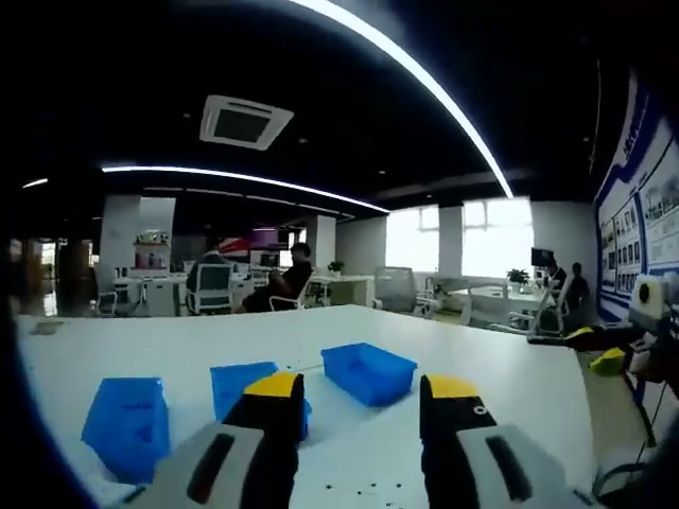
which of the white table at (500, 372) and the seated person at (288, 281) does the camera see from farther away
Use a full sentence.
=> Comparing the white table at (500, 372) with the seated person at (288, 281), the object at greater depth is the seated person.
Of the two, pixel (396, 259) and pixel (346, 434), which is closest to the camera? Use a full sentence.
=> Depth-wise, of pixel (396, 259) and pixel (346, 434), the nearer is pixel (346, 434).
depth from camera for pixel (172, 328)
Report lengths in feet. Use a full sentence.
=> Pixel (172, 328) appears at a camera distance of 1.8 feet.
